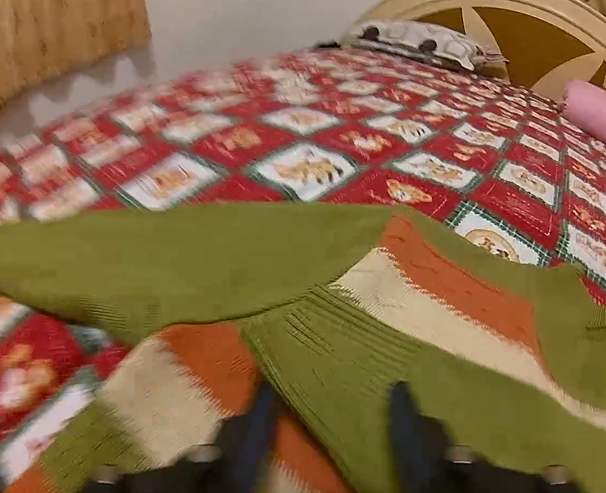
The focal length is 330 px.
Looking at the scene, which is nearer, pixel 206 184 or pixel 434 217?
pixel 434 217

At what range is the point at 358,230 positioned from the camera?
0.702 feet

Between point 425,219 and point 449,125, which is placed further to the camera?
point 449,125

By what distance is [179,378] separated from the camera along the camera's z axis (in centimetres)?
13.1

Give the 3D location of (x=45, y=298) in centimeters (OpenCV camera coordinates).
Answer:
(-17.6, 2.5, 17.5)

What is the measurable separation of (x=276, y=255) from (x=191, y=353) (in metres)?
0.079

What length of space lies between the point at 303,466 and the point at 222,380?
0.051m

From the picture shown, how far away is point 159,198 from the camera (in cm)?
28.0

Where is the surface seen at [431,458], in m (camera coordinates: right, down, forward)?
(0.035, 0.057, 0.072)

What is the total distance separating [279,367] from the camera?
13.8 cm

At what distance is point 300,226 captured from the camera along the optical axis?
22.0 centimetres

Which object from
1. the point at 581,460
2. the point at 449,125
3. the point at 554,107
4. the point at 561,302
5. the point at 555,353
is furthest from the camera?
the point at 554,107

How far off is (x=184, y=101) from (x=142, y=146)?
0.212 meters

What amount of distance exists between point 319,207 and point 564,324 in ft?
0.612

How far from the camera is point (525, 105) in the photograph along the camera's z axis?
74.3 centimetres

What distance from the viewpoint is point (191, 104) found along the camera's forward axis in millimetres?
516

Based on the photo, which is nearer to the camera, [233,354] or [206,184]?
[233,354]

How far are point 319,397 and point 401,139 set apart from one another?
0.343 m

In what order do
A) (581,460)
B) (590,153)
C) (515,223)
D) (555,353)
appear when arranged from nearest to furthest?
(581,460), (555,353), (515,223), (590,153)

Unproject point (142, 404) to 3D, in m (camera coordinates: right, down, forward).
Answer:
(-0.072, 0.065, 0.121)

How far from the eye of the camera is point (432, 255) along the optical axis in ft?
0.664

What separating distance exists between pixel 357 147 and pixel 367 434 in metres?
0.303

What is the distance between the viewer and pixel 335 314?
163 millimetres
